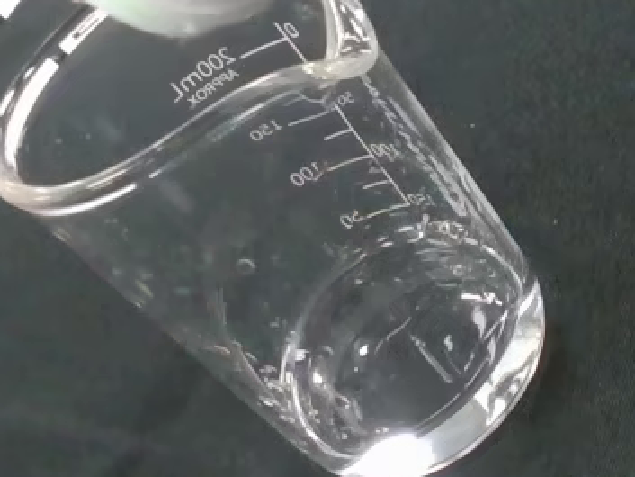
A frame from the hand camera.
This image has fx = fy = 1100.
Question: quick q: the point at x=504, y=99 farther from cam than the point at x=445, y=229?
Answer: yes

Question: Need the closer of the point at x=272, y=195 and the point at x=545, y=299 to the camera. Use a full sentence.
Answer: Of the point at x=272, y=195 and the point at x=545, y=299, nearest the camera position is the point at x=272, y=195.

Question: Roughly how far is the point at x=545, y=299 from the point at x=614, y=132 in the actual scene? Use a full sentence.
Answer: The segment joining the point at x=545, y=299 and the point at x=614, y=132 has a length of 1.9 inches.

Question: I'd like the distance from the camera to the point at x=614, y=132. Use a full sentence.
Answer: Measured from the camera, the point at x=614, y=132 is 10.0 inches away.

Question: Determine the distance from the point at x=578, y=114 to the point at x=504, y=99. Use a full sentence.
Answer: The estimated distance from the point at x=504, y=99 to the point at x=578, y=114 is 1.0 inches.

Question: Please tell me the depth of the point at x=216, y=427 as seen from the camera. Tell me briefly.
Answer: The point at x=216, y=427 is at a depth of 10.5 inches.

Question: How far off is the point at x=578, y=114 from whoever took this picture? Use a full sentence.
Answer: The distance between the camera and the point at x=578, y=114 comes out to 10.5 inches.

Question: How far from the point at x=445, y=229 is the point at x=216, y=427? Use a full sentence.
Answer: A string stretched from the point at x=216, y=427 to the point at x=445, y=229 would measure 3.5 inches.

